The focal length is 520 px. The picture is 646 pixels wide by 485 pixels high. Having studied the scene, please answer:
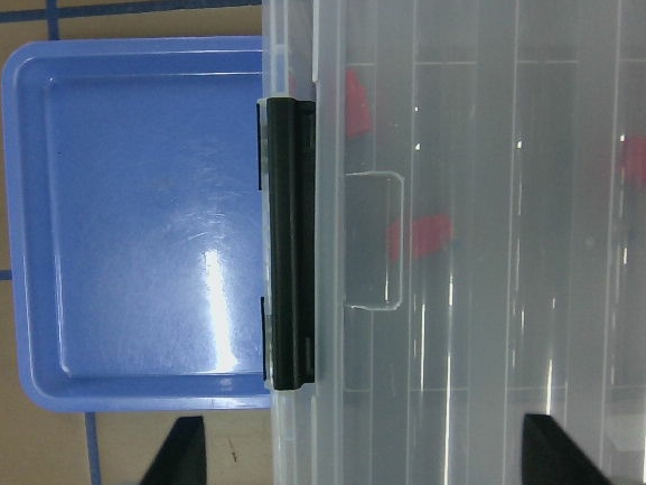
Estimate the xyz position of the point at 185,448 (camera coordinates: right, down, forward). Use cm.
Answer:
(-3.3, 5.0, 12.7)

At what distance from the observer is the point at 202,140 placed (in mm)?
483

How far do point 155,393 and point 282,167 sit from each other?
28.5 cm

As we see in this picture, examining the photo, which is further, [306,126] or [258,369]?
[258,369]

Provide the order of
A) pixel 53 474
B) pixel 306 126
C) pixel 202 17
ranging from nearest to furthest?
pixel 306 126
pixel 202 17
pixel 53 474

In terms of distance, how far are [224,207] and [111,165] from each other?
113mm

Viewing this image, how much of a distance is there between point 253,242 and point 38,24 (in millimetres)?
285

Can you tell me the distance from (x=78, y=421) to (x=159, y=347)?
110mm

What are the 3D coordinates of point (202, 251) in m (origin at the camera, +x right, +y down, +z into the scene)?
(-0.114, 0.008, 0.491)

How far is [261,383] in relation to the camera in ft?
1.610

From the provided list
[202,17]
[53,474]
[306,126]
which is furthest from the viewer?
[53,474]

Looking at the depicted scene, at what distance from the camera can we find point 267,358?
0.333m

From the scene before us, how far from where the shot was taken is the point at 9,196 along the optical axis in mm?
466

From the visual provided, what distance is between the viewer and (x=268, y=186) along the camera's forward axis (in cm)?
31.8

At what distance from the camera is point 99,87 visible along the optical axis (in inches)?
18.85

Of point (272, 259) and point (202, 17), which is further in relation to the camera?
point (202, 17)

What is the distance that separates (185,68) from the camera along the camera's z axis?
1.543ft

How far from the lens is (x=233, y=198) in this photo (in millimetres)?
487

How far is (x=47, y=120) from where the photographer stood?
48.2 centimetres

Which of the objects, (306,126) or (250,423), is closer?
(306,126)

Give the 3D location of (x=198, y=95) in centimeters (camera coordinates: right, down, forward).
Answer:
(-11.5, -13.6, 47.9)

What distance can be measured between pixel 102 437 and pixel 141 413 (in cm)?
4.6

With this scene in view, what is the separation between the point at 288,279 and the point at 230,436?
10.25 inches
